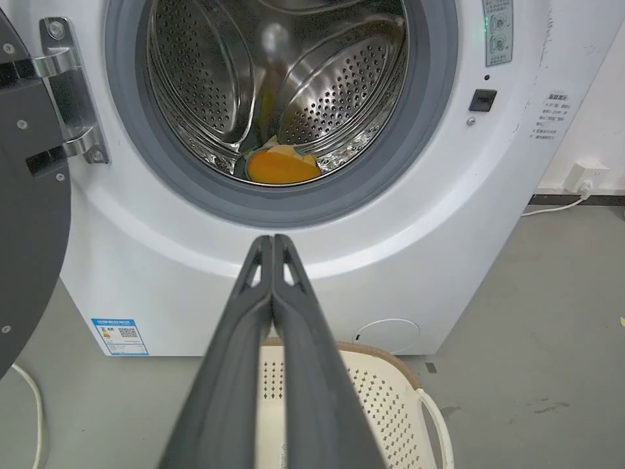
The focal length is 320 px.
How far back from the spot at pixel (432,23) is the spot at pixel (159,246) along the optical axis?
11 centimetres.

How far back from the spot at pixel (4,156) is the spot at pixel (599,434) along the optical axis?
34 centimetres.

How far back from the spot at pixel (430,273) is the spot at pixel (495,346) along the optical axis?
21 centimetres.

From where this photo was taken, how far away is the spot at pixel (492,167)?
37 centimetres.

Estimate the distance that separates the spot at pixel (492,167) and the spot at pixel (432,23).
17 centimetres.

